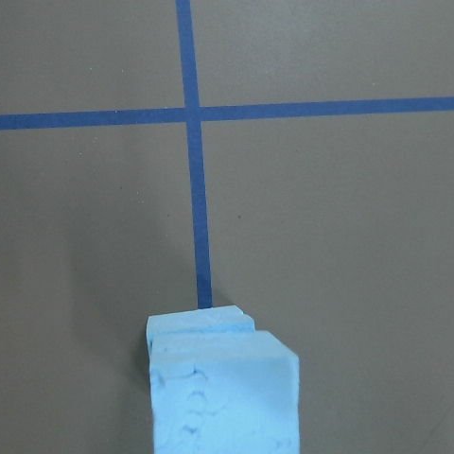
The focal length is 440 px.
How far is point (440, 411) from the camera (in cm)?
30.8
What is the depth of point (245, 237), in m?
0.301
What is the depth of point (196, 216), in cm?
29.8
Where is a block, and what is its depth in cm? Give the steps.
Position in the image: (225, 387)
Edge pixels: (152, 393), (298, 392)
Span in the image = √((298 - 152)² + (393 - 392)²) = 146 px
True span ≈ 6.0 cm
Distance from the camera = focal length · true span / span in the image = 440 · 6.0 / 146 = 18.1 cm
